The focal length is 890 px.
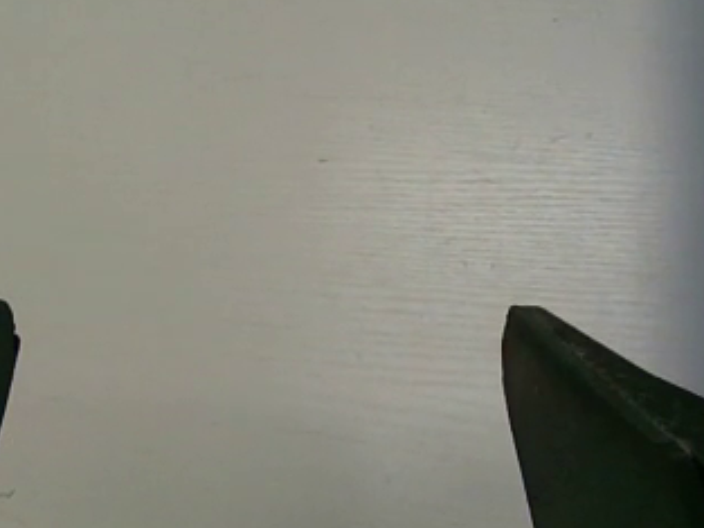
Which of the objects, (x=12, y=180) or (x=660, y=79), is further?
(x=12, y=180)

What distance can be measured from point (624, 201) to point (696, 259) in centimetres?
3.5

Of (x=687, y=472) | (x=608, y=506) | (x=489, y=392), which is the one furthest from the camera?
(x=489, y=392)

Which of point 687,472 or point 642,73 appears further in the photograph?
point 642,73

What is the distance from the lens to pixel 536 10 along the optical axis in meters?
0.39

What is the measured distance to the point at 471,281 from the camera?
0.36 meters

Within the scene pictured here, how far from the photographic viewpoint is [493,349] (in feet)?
1.17

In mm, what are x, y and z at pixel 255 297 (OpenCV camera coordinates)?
(-41, 14, 374)

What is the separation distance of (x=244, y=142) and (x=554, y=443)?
28.7 cm

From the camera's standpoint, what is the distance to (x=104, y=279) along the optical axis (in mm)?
384

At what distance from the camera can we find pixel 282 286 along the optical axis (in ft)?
1.23

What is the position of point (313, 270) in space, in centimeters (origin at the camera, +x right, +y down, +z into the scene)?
(-1.6, 0.3, 37.3)

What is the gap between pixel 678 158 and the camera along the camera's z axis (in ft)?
1.19

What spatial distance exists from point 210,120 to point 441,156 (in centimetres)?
10.5

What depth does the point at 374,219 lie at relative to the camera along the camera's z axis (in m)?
0.37

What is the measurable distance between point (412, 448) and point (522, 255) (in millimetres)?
89

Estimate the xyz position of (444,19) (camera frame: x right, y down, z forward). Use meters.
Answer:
(0.040, -0.108, 0.390)

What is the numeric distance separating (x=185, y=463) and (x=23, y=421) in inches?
2.99

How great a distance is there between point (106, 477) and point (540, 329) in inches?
10.98

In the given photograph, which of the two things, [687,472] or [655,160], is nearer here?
[687,472]

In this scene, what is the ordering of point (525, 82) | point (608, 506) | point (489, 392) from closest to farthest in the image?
point (608, 506) < point (489, 392) < point (525, 82)

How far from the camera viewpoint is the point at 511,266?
1.192 feet

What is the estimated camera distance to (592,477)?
0.11 m
